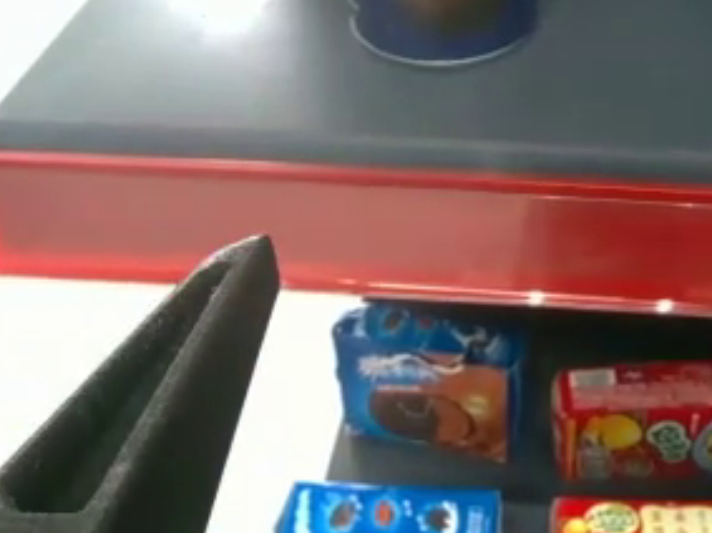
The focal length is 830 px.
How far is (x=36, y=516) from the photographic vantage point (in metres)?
0.083

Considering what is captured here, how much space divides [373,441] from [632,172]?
0.391 metres

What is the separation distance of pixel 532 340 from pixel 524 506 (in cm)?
11.0

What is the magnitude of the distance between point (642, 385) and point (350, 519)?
191 mm

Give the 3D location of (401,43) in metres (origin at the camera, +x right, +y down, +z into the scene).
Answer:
(0.015, -0.066, 0.251)

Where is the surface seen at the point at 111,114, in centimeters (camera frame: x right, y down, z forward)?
(-6.7, -4.3, 25.6)

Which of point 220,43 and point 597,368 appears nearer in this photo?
point 220,43

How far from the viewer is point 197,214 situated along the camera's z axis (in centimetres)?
24.9

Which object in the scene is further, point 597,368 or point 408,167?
point 597,368

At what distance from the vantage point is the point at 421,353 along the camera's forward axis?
51.5 centimetres

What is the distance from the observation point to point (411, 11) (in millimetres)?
242

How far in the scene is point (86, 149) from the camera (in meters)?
0.256

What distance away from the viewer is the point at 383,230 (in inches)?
9.25

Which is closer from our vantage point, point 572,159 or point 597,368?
point 572,159

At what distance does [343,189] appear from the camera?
0.764 feet

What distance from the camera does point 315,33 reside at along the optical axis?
273mm

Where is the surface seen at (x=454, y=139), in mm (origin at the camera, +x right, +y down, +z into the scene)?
(27, -34, 226)

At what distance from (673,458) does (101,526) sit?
48.0cm

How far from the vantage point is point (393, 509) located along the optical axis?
1.480 feet

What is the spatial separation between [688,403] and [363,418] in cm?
21.6
